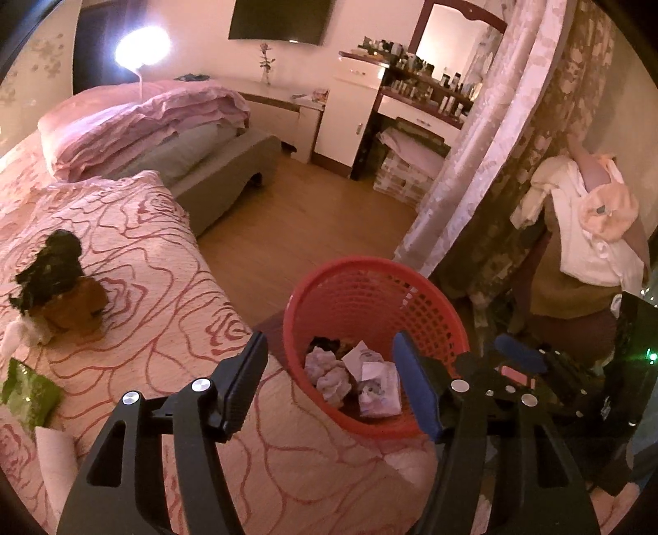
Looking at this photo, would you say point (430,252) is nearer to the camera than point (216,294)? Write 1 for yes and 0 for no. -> 0
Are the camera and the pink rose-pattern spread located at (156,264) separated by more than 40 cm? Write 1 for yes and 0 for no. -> 0
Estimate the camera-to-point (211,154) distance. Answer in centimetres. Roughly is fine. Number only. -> 90
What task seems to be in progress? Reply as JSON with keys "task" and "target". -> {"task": "tidying up trash", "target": "red basket"}
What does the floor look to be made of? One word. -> Wood
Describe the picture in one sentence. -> A wide-angle view of a bedroom with two black gripper jaws in front, a red basket holding crumpled items, patterned pink bedding, a lit lamp, a vanity with a mirror, and clothes piled by the curtains.
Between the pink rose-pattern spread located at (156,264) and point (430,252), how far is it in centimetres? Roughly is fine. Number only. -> 77
